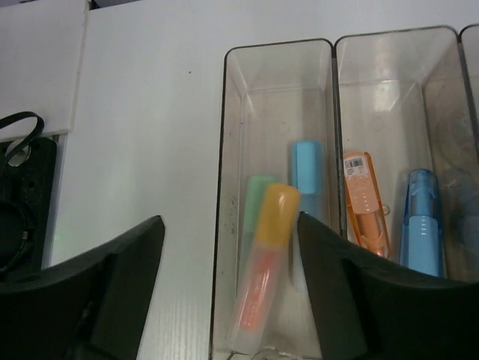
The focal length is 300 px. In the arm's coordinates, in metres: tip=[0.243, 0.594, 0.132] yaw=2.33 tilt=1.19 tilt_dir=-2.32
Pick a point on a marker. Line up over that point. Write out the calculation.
Marker: pixel (268, 253)
Spot straight below the gripper: (252, 240)
Error right in the image ≈ 0.014 m
Error up in the image ≈ -0.012 m
Image right, in the arm's axes = (cos(yaw), sin(yaw)) = (cos(2.33), sin(2.33)) = (-0.688, 0.725)
Image up, in the arm's axes = (-sin(yaw), cos(yaw)) = (-0.725, -0.688)
Move = error right × image right + error up × image up = 0.014 × (-0.688, 0.725) + (-0.012) × (-0.725, -0.688) = (-0.001, 0.018) m
Target = tip + move = (0.243, 0.594) + (-0.001, 0.018) = (0.242, 0.612) m
Distance to move = √((-0.001)² + 0.018²) = 0.018 m
Lined up before moving (within 0.02 m)? 0.018 < 0.02, so yes
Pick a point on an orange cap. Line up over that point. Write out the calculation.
Orange cap: pixel (281, 199)
Spot straight below the gripper: (252, 240)
Error right in the image ≈ 0.025 m
Error up in the image ≈ 0.025 m
Image right, in the arm's axes = (cos(yaw), sin(yaw)) = (cos(2.33), sin(2.33)) = (-0.688, 0.725)
Image up, in the arm's axes = (-sin(yaw), cos(yaw)) = (-0.725, -0.688)
Move = error right × image right + error up × image up = 0.025 × (-0.688, 0.725) + 0.025 × (-0.725, -0.688) = (-0.035, 0.001) m
Target = tip + move = (0.243, 0.594) + (-0.035, 0.001) = (0.208, 0.595) m
Distance to move = √((-0.035)² + 0.001²) = 0.035 m
Lined up before moving (within 0.02 m)? 0.035 ≥ 0.02, so no
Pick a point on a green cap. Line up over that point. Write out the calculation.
Green cap: pixel (258, 183)
Spot straight below the gripper: (252, 240)
Error right in the image ≈ 0.006 m
Error up in the image ≈ 0.047 m
Image right, in the arm's axes = (cos(yaw), sin(yaw)) = (cos(2.33), sin(2.33)) = (-0.688, 0.725)
Image up, in the arm's axes = (-sin(yaw), cos(yaw)) = (-0.725, -0.688)
Move = error right × image right + error up × image up = 0.006 × (-0.688, 0.725) + 0.047 × (-0.725, -0.688) = (-0.038, -0.028) m
Target = tip + move = (0.243, 0.594) + (-0.038, -0.028) = (0.205, 0.566) m
Distance to move = √((-0.038)² + (-0.028)²) = 0.047 m
Lined up before moving (within 0.02 m)? 0.047 ≥ 0.02, so no
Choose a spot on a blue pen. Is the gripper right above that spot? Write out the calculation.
Blue pen: pixel (421, 241)
Spot straight below the gripper: (252, 240)
Error right in the image ≈ 0.119 m
Error up in the image ≈ -0.005 m
Image right, in the arm's axes = (cos(yaw), sin(yaw)) = (cos(2.33), sin(2.33)) = (-0.688, 0.725)
Image up, in the arm's axes = (-sin(yaw), cos(yaw)) = (-0.725, -0.688)
Move = error right × image right + error up × image up = 0.119 × (-0.688, 0.725) + (-0.005) × (-0.725, -0.688) = (-0.078, 0.090) m
Target = tip + move = (0.243, 0.594) + (-0.078, 0.090) = (0.165, 0.684) m
Distance to move = √((-0.078)² + 0.090²) = 0.119 m
Lined up (within 0.02 m)? 0.119 ≥ 0.02, so no
